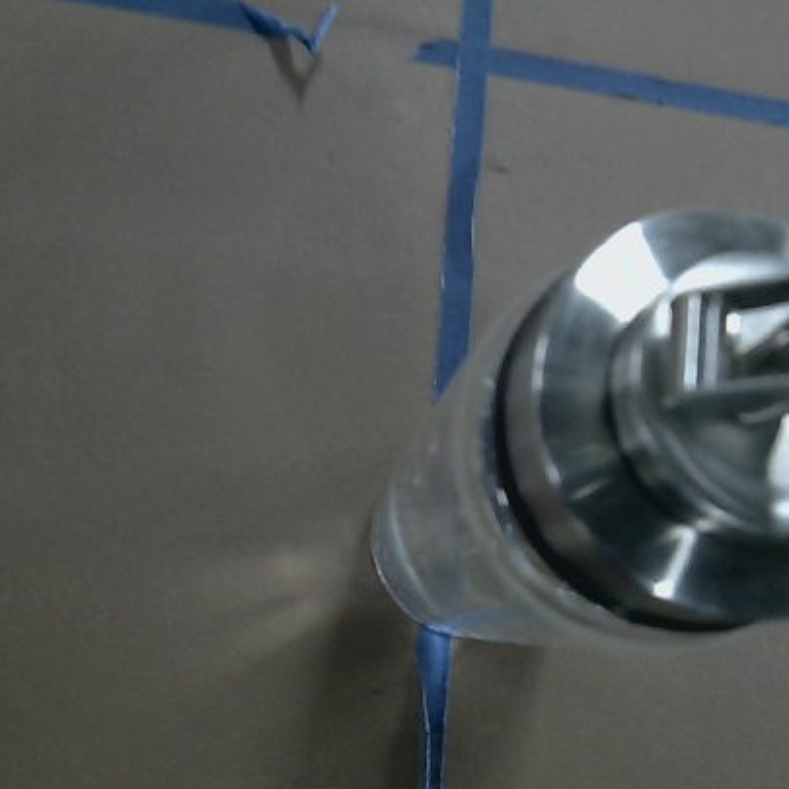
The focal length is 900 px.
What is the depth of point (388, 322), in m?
0.273
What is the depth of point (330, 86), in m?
0.281
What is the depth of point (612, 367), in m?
0.108
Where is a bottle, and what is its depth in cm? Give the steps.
Location: (675, 456)
Endpoints: (693, 211), (736, 626)
Apparent span = √((736 - 693)² + (626 - 211)²) = 417 px
Physical span ≈ 5.2 cm
Distance from the camera = focal length × physical span / apparent span = 900 × 5.2 / 417 = 11.2 cm
